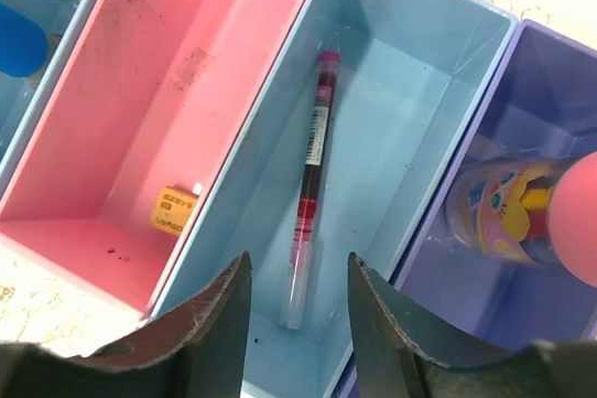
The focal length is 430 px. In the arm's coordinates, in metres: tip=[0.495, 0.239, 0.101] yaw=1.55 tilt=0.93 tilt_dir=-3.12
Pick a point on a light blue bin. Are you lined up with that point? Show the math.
Light blue bin: pixel (438, 64)
Spot straight below the gripper: (307, 255)
Offset right in the picture ≈ 0.068 m
Offset up in the picture ≈ 0.097 m
Picture right, in the arm's axes = (cos(yaw), sin(yaw)) = (cos(1.55), sin(1.55)) = (0.021, 1.000)
Picture up, in the arm's axes = (-sin(yaw), cos(yaw)) = (-1.000, 0.021)
Move = offset right · picture right + offset up · picture up = 0.068 · (0.021, 1.000) + 0.097 · (-1.000, 0.021) = (-0.096, 0.070) m
Target = tip + move = (0.495, 0.239) + (-0.096, 0.070) = (0.399, 0.309) m
Length of the move = √((-0.096)² + 0.070²) = 0.119 m
Lined up (within 0.02 m)? 0.119 ≥ 0.02, so no
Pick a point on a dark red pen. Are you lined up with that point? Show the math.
Dark red pen: pixel (316, 162)
Spot straight below the gripper: (307, 255)
Offset right in the picture ≈ 0.005 m
Offset up in the picture ≈ 0.048 m
Picture right, in the arm's axes = (cos(yaw), sin(yaw)) = (cos(1.55), sin(1.55)) = (0.021, 1.000)
Picture up, in the arm's axes = (-sin(yaw), cos(yaw)) = (-1.000, 0.021)
Move = offset right · picture right + offset up · picture up = 0.005 · (0.021, 1.000) + 0.048 · (-1.000, 0.021) = (-0.048, 0.006) m
Target = tip + move = (0.495, 0.239) + (-0.048, 0.006) = (0.447, 0.245) m
Length of the move = √((-0.048)² + 0.006²) = 0.048 m
Lined up (within 0.02 m)? 0.048 ≥ 0.02, so no
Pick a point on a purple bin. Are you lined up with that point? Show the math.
Purple bin: pixel (570, 86)
Spot straight below the gripper: (307, 255)
Offset right in the picture ≈ 0.112 m
Offset up in the picture ≈ 0.072 m
Picture right, in the arm's axes = (cos(yaw), sin(yaw)) = (cos(1.55), sin(1.55)) = (0.021, 1.000)
Picture up, in the arm's axes = (-sin(yaw), cos(yaw)) = (-1.000, 0.021)
Move = offset right · picture right + offset up · picture up = 0.112 · (0.021, 1.000) + 0.072 · (-1.000, 0.021) = (-0.070, 0.114) m
Target = tip + move = (0.495, 0.239) + (-0.070, 0.114) = (0.425, 0.353) m
Length of the move = √((-0.070)² + 0.114²) = 0.134 m
Lined up (within 0.02 m)? 0.134 ≥ 0.02, so no
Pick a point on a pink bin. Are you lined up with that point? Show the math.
Pink bin: pixel (120, 107)
Spot straight below the gripper: (307, 255)
Offset right in the picture ≈ -0.090 m
Offset up in the picture ≈ 0.073 m
Picture right, in the arm's axes = (cos(yaw), sin(yaw)) = (cos(1.55), sin(1.55)) = (0.021, 1.000)
Picture up, in the arm's axes = (-sin(yaw), cos(yaw)) = (-1.000, 0.021)
Move = offset right · picture right + offset up · picture up = -0.090 · (0.021, 1.000) + 0.073 · (-1.000, 0.021) = (-0.075, -0.088) m
Target = tip + move = (0.495, 0.239) + (-0.075, -0.088) = (0.420, 0.151) m
Length of the move = √((-0.075)² + (-0.088)²) = 0.116 m
Lined up (within 0.02 m)? 0.116 ≥ 0.02, so no
